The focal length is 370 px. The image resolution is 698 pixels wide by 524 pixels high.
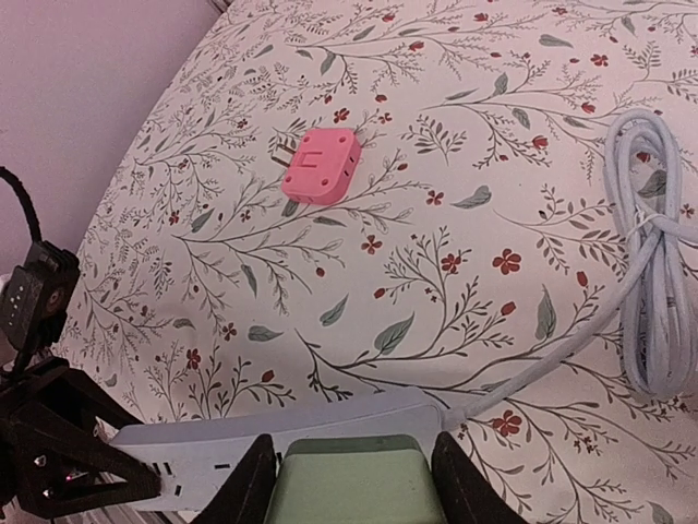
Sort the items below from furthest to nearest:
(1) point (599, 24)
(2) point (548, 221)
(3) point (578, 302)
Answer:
(1) point (599, 24) → (2) point (548, 221) → (3) point (578, 302)

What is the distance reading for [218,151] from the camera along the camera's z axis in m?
0.38

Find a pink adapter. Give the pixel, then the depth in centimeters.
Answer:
(321,163), 28.4 centimeters

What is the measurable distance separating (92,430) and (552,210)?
0.32m

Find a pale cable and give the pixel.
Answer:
[567,345]

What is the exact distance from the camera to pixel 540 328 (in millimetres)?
192

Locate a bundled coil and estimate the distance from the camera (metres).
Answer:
(654, 273), 0.159 metres

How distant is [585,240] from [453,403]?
12.6cm

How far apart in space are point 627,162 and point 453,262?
14.1 centimetres

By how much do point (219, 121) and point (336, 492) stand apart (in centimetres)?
42.4

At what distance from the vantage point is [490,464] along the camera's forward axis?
176mm

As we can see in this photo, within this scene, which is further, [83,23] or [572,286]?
[83,23]

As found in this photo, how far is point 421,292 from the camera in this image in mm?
231

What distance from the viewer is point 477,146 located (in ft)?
0.82

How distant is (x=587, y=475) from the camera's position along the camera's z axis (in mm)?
150

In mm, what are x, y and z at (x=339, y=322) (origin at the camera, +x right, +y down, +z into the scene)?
(-7, 42, 247)

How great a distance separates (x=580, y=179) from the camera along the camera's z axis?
8.25 inches

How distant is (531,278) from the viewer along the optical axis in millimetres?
204

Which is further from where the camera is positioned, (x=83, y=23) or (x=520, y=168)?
(x=83, y=23)

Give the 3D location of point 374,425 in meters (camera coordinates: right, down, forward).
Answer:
(0.010, 0.067, 0.142)
